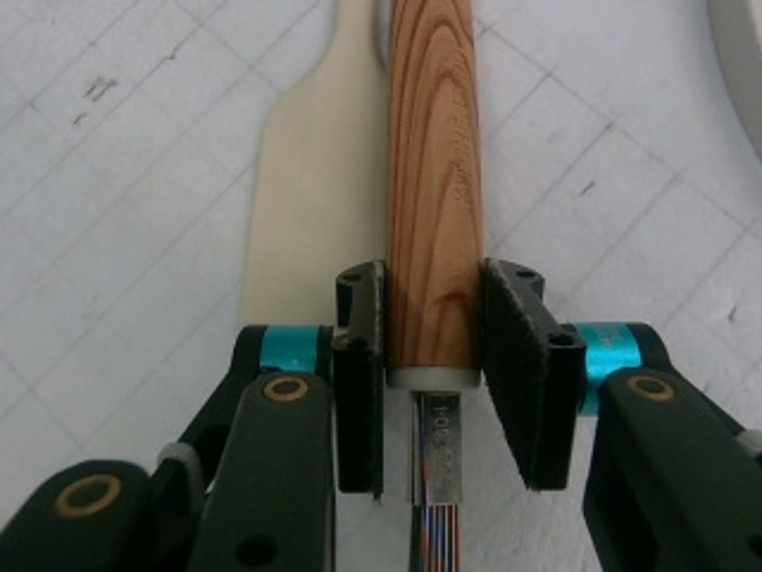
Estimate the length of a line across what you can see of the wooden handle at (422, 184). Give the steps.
Physical span ≈ 1.6 cm
Endpoints: (389, 184), (479, 184)
Span in the image = 479 - 389 = 90 px
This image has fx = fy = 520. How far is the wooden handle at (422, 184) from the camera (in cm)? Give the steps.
Depth = focal length × physical span / span in the image = 520 × 1.6 / 90 = 9.2 cm
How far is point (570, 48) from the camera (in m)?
0.127
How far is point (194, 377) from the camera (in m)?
0.122
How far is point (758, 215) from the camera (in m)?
0.116
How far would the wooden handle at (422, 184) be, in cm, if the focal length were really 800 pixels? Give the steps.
Depth = focal length × physical span / span in the image = 800 × 1.6 / 90 = 14.2 cm
